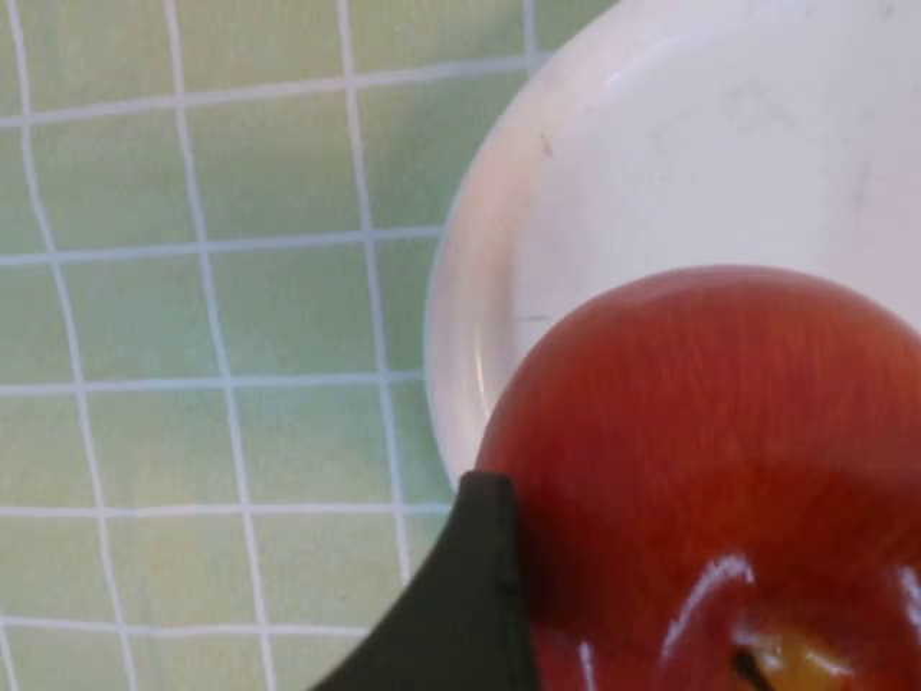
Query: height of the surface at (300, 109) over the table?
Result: ~0.0 centimeters
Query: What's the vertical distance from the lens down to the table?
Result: ~23.1 centimeters
